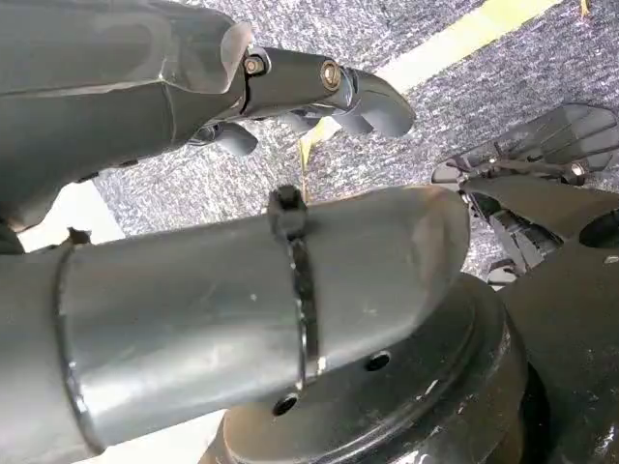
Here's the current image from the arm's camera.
pixel [558, 208] z-depth:
0.291 m
lens-to-pixel [445, 338] distance:
0.124 m
real distance pixel [437, 57] to pixel [522, 76]:
0.112 m
camera distance pixel [437, 57] minus pixel [606, 226]:
0.329 m
pixel [536, 31] range from camera:
0.495 m
foreground pick, pixel [522, 76] vs pixel [450, 176]:
Pixel [522, 76]
